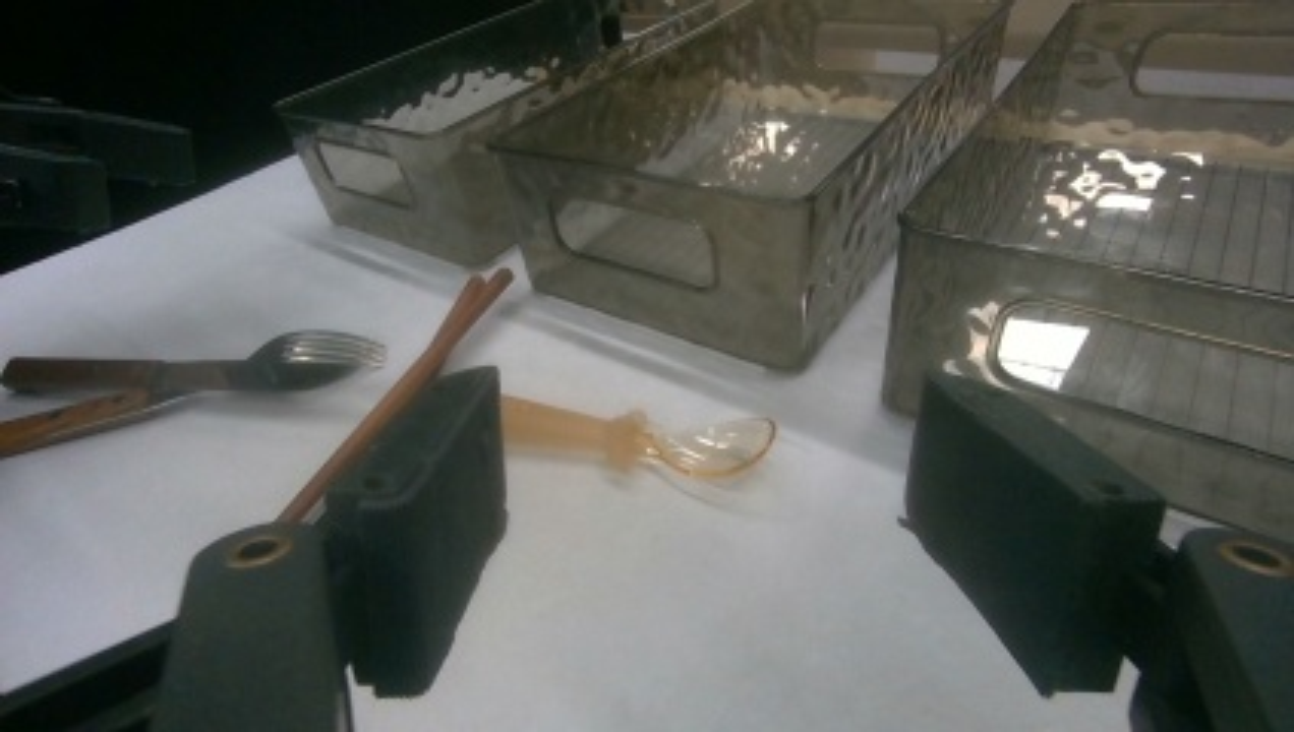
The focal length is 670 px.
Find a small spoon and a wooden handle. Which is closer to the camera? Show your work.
Small spoon: at (715, 449), depth ~ 24.0 cm
Wooden handle: at (38, 431), depth ~ 28.4 cm
Depths: 24.0 < 28.4
Answer: small spoon
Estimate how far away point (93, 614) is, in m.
0.219
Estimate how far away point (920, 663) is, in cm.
17.5
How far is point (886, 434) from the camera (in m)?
0.236
